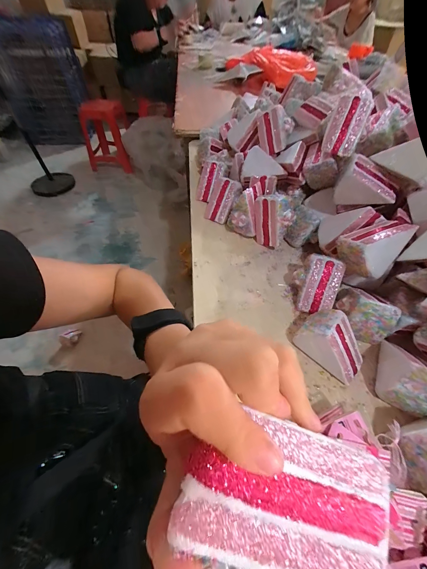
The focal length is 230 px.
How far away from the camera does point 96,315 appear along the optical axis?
27.6 centimetres

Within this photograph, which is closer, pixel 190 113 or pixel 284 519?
pixel 284 519

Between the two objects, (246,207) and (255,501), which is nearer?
(255,501)

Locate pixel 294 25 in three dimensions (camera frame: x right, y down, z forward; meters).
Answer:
(0.643, -2.051, 1.825)

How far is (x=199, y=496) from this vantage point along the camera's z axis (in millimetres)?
79

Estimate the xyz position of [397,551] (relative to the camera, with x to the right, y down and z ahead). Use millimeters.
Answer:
(158, 230, 198)

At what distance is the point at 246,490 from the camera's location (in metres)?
0.082

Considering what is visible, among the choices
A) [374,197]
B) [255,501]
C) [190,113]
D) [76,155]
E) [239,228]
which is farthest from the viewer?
[76,155]

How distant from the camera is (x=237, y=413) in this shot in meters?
0.077

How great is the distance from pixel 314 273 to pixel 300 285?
26 mm

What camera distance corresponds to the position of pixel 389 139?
381 mm

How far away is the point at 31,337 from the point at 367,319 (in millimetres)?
1258

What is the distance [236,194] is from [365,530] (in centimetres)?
46.2

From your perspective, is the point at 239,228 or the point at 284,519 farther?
the point at 239,228

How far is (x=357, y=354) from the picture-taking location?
304 millimetres

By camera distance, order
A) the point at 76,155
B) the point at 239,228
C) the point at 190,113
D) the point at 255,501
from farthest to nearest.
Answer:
1. the point at 76,155
2. the point at 190,113
3. the point at 239,228
4. the point at 255,501

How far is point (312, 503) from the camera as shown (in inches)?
3.40

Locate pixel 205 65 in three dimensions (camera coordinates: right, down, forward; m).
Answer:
(-0.048, -1.269, 1.334)

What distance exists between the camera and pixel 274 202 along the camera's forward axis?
382mm

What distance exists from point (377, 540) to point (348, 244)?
0.301 metres

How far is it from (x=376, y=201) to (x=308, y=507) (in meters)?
0.414

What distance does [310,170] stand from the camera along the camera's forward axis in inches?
15.93

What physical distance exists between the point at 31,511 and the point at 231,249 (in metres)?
0.422
